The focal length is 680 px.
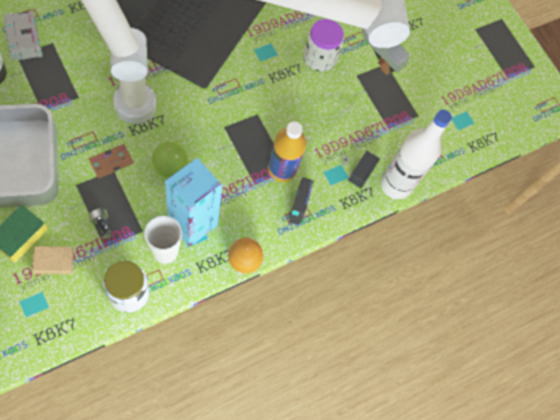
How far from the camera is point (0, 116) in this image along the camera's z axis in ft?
4.803

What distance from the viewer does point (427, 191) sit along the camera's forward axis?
1.560 m

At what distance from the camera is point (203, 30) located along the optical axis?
1.633 metres

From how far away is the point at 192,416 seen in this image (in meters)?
1.991

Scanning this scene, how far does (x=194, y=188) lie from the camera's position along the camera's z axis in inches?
49.41

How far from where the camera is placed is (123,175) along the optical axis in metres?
1.477

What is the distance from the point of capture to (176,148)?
4.721 ft
